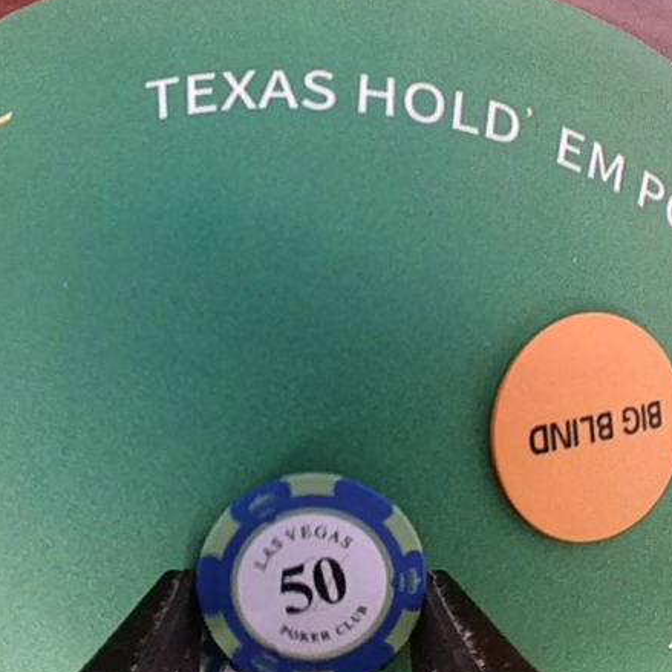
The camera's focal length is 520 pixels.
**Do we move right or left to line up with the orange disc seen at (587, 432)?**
right

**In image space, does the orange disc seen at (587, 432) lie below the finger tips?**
no

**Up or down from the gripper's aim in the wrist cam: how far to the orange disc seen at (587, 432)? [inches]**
1 up

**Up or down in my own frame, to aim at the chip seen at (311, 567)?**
up

